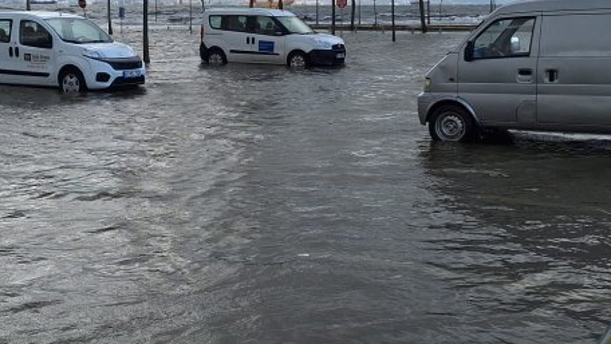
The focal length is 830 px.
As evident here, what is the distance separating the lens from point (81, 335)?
15.8ft

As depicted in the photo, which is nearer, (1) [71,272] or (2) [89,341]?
(2) [89,341]

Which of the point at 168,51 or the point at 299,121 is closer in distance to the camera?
the point at 299,121

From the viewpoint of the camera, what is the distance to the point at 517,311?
528 centimetres

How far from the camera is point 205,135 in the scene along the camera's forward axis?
1212 centimetres

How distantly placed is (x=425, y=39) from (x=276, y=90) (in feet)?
82.8

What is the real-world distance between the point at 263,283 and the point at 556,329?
1.91 metres

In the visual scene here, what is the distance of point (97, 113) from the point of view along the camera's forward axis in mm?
14572

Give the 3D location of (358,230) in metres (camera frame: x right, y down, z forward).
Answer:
(0.44, 0.49, 7.08)

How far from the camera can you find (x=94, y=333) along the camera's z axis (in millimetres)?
4850

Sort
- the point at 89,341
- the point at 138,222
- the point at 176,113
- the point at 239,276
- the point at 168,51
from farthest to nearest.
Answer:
the point at 168,51, the point at 176,113, the point at 138,222, the point at 239,276, the point at 89,341

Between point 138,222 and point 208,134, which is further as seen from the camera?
point 208,134

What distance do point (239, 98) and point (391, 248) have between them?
422 inches

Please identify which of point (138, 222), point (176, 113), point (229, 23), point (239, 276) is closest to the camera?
point (239, 276)

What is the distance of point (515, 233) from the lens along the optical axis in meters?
7.05

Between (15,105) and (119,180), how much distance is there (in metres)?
7.58

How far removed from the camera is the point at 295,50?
80.3 feet

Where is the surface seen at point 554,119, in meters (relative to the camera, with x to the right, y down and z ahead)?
(3.07, -0.66, 10.51)

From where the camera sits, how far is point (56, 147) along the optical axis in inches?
434

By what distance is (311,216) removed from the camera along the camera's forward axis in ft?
24.8

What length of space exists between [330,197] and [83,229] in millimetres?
2501

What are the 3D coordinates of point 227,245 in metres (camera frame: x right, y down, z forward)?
(-0.63, 0.58, 6.61)

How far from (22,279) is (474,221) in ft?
12.7
